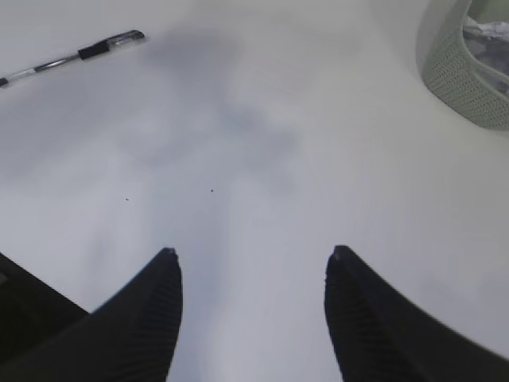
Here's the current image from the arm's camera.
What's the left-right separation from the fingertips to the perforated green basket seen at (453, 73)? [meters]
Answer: right: 0.211 meters
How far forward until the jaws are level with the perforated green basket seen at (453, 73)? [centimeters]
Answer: 30.2 centimeters
